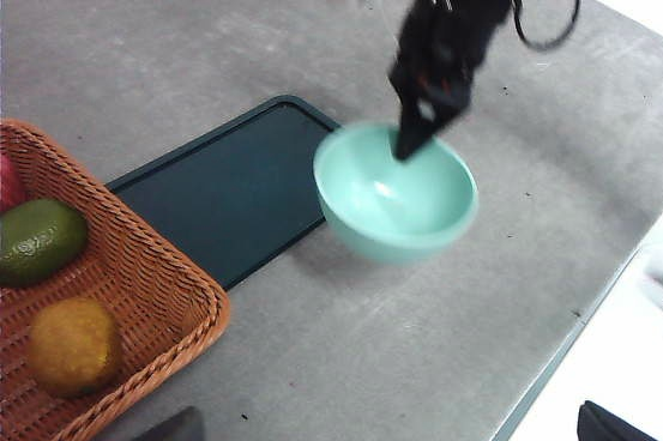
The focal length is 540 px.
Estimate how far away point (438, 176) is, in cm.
49.2
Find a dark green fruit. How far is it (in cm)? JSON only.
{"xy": [38, 240], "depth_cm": 40.9}
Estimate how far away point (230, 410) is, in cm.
41.5
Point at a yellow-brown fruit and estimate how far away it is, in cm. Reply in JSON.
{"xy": [76, 345], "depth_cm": 36.6}
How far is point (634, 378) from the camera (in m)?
0.494
